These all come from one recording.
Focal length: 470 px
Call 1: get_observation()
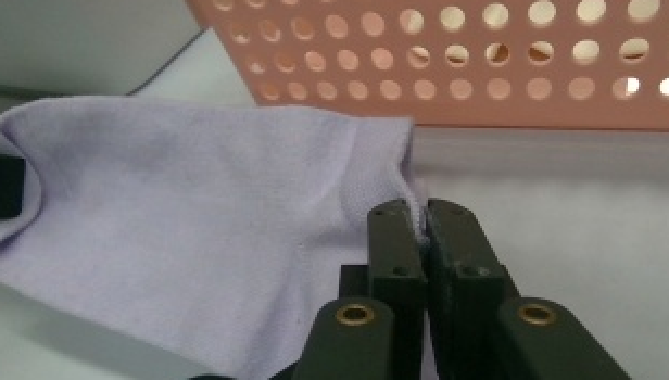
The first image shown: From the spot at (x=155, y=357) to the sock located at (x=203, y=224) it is 0.053 m.
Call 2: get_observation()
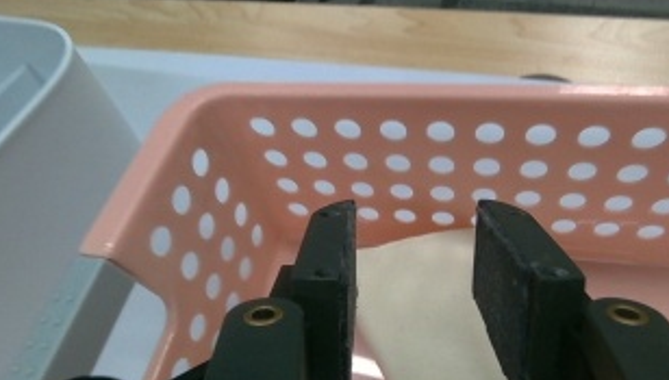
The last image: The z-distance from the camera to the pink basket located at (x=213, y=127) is 0.164 m.
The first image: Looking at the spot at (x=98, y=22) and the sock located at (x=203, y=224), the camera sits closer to the sock located at (x=203, y=224).
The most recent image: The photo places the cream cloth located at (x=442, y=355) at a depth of 0.151 m.
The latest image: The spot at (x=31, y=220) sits 0.193 m from the camera.
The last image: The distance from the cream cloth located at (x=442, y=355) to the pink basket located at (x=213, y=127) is 0.108 m.
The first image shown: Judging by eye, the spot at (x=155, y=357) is 0.173 m from the camera.
